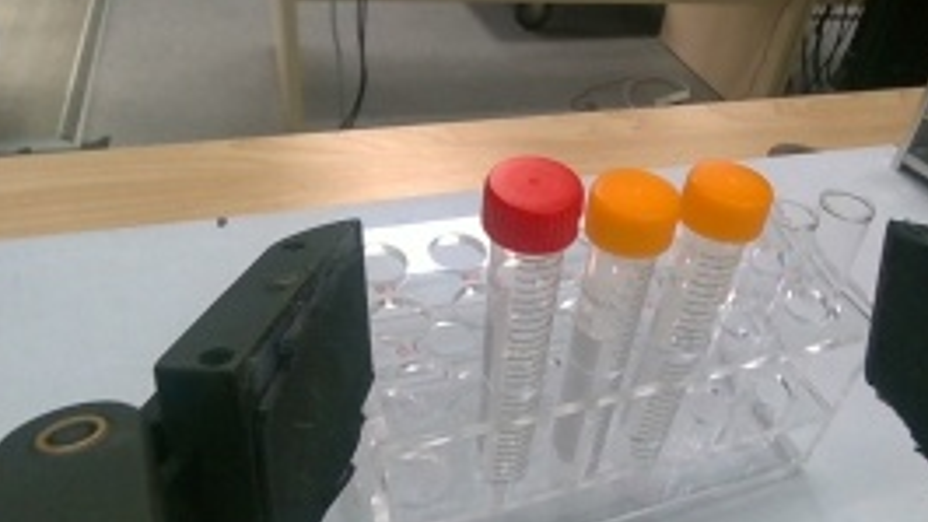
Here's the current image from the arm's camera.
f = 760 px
Let's figure out how wide the red cap located at column 534, row 190 is. Answer in cm. Reply in plain English. It measures about 2.0 centimetres.
In this picture, how far from the camera is the red cap located at column 534, row 190 in cm? Reply in plain English. Looks like 15.6 centimetres.
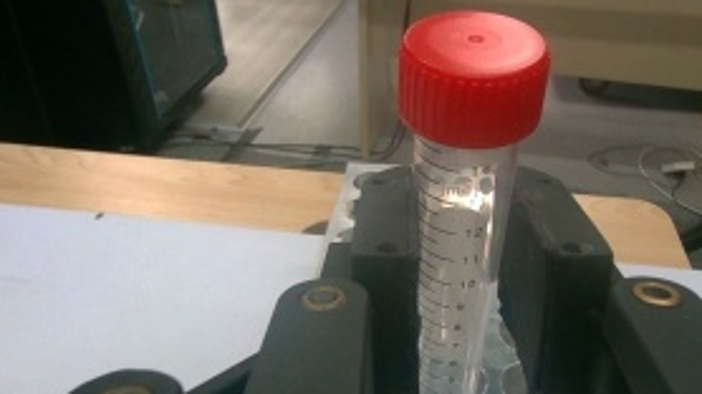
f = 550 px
In this picture, how far from the camera is the red cap located at column 473, row 51 in cm? Reply in plain English. Looks like 6.9 centimetres.
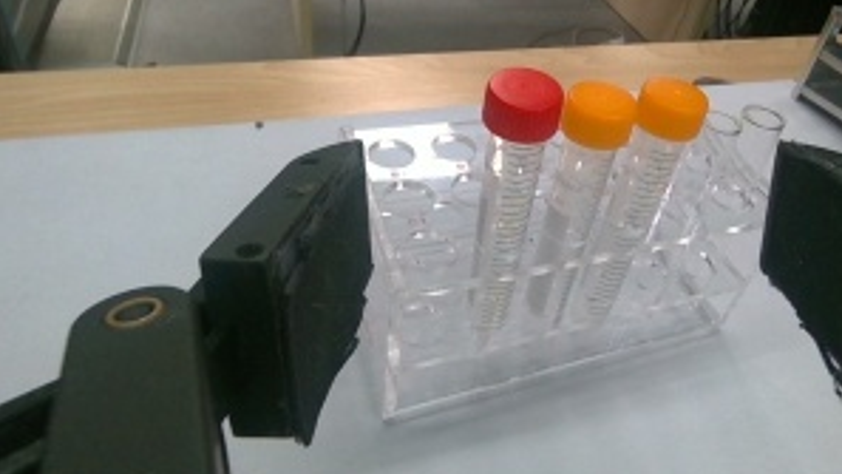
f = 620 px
In this picture, how far from the camera is the red cap located at column 523, row 95 in cm? Reply in plain English. Looks like 16.1 centimetres.
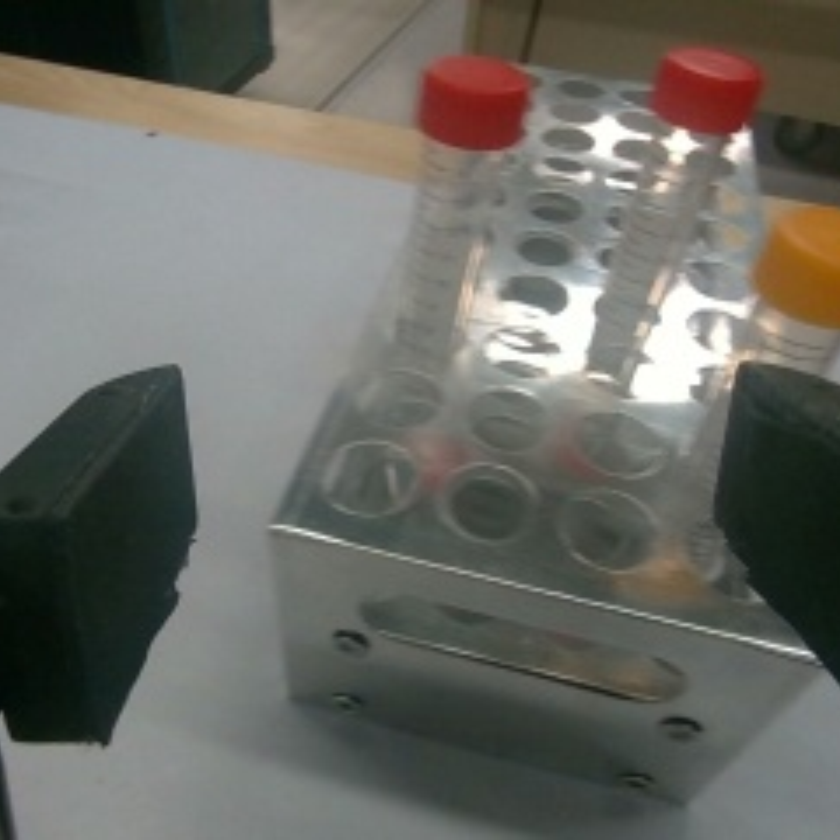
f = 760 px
In this picture, how far from the camera is the red cap located at column 477, row 89 in cm? Reply in plain English. Looks like 13.6 centimetres.
